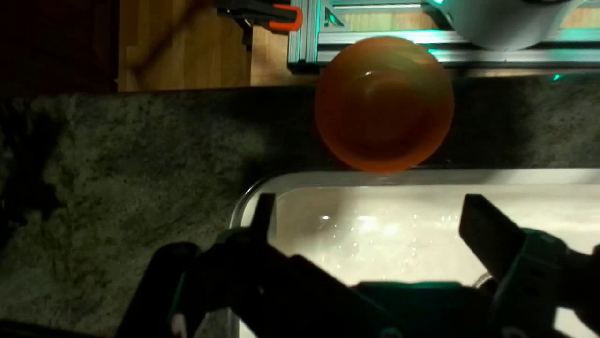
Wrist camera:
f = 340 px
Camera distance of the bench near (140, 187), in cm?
about 39.0 cm
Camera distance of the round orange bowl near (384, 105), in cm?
about 34.2 cm
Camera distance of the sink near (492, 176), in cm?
about 34.0 cm
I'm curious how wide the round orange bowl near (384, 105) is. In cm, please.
about 11.9 cm
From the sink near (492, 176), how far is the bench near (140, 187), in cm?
about 37.4 cm
